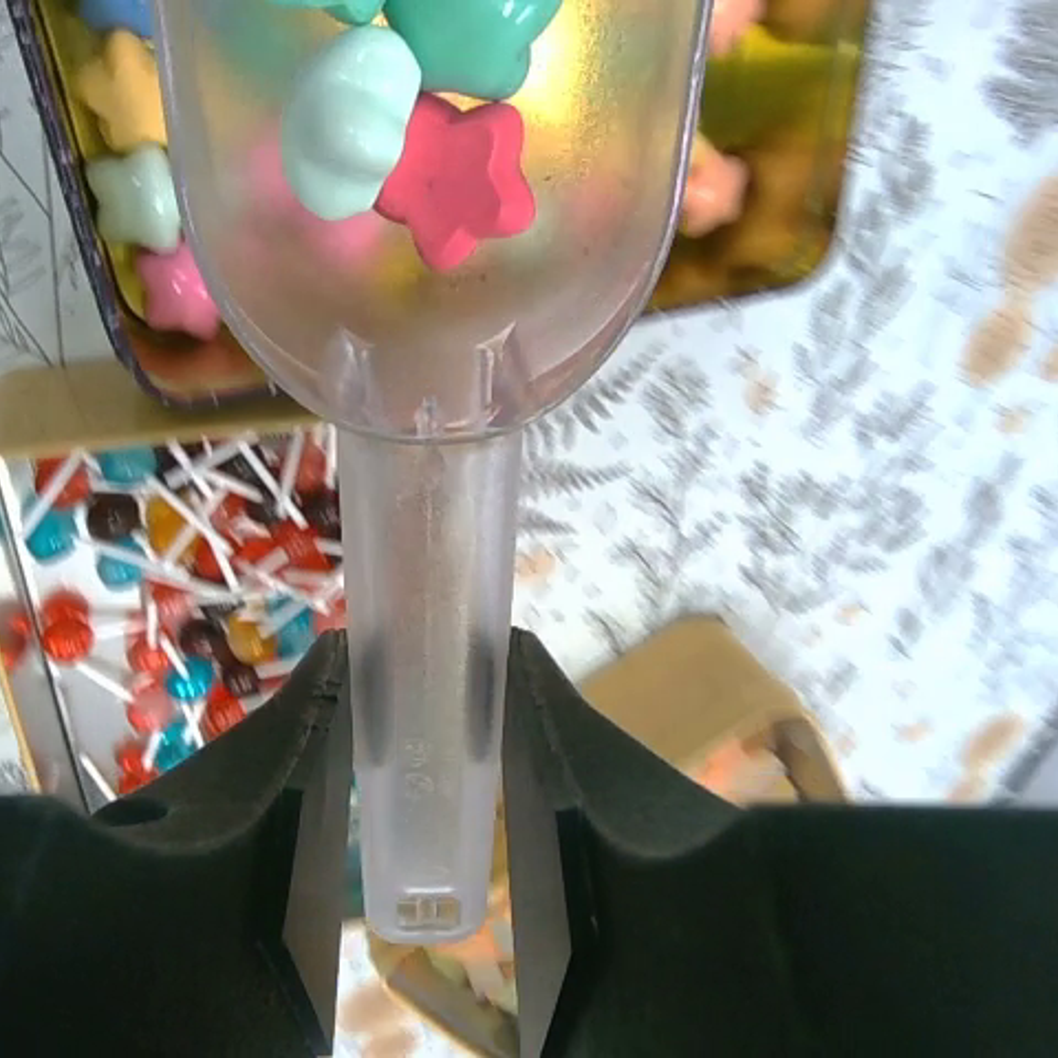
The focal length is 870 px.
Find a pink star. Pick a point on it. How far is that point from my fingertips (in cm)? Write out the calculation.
Where the fingertips would meet: at (433, 650), depth ≈ 14.9 cm
Pink star: at (452, 188), depth ≈ 8.7 cm
Forward = object depth - fingertip depth = 8.7 - 14.9 = -6.2 cm
Right of the fingertips ≈ 0.3 cm
Down from the fingertips ≈ -5.5 cm
Distance = sqrt(forward^2 + right^2 + down^2) = sqrt((-6.2)^2 + 0.3^2 + (-5.5)^2) = 8.3 cm
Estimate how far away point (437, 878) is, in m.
0.14
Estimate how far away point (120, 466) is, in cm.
22.4
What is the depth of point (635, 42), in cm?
8.2
